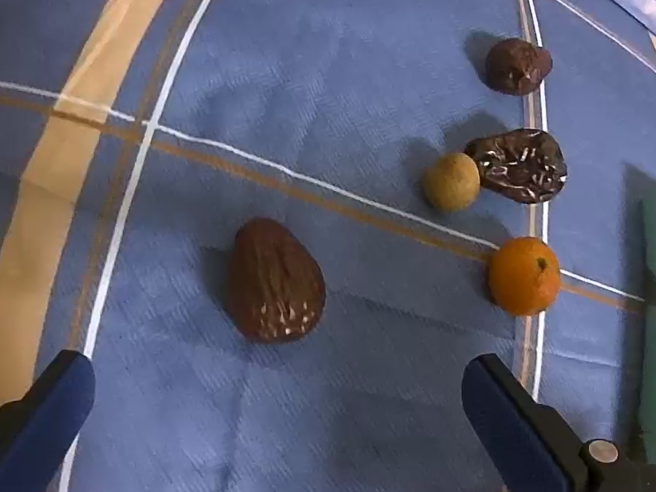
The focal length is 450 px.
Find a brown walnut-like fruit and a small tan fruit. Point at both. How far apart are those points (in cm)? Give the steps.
Brown walnut-like fruit: at (274, 279), depth: about 14.7 cm
Small tan fruit: at (450, 182), depth: about 18.1 cm
Gap in the image plane: about 8.3 cm
Depth gap = 18.1 - 14.7 = 3.4 cm
Total distance = sqrt(gap in the image plane^2 + depth gap^2) = sqrt(8.3^2 + 3.4^2) = 9.0 cm
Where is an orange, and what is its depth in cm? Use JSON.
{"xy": [522, 277], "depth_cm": 16.9}
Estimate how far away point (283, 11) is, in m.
0.209
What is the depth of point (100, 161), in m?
0.172
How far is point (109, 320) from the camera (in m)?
0.157
